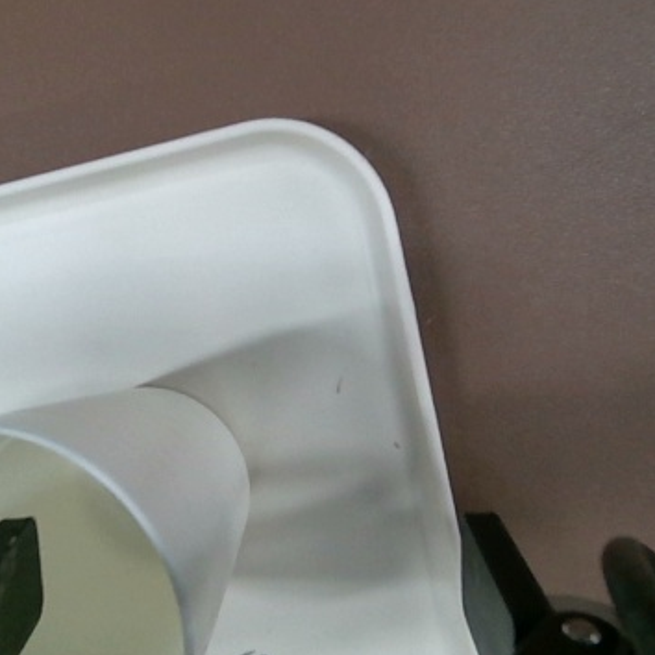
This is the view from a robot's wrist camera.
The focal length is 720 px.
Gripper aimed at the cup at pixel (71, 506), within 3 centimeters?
Nope.

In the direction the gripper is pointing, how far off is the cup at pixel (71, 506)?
That'd be 1.6 inches.

